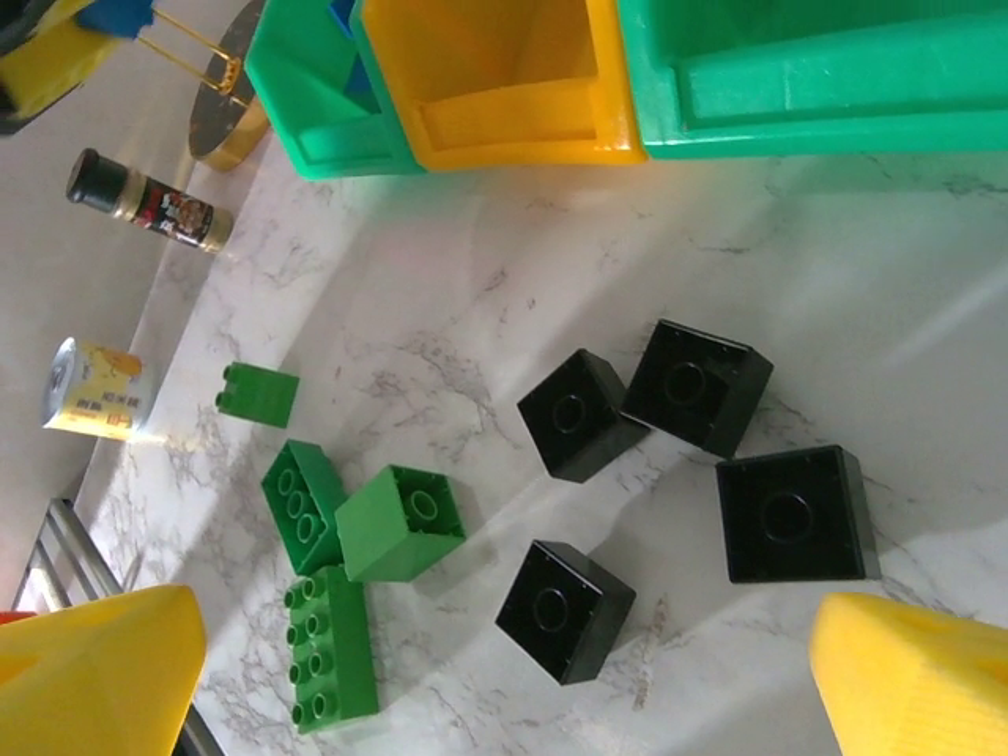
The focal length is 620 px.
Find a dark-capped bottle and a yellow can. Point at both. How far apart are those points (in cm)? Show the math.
Dark-capped bottle: at (150, 202), depth ≈ 45.4 cm
Yellow can: at (92, 394), depth ≈ 48.4 cm
Difference across the image ≈ 15.6 cm
Depth difference = 48.4 - 45.4 = 3.0 cm
Distance = sqrt(difference across the image^2 + depth difference^2) = sqrt(15.6^2 + 3.0^2) = 15.9 cm
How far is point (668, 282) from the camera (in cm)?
21.9
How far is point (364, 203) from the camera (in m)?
0.37
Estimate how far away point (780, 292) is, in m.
0.19
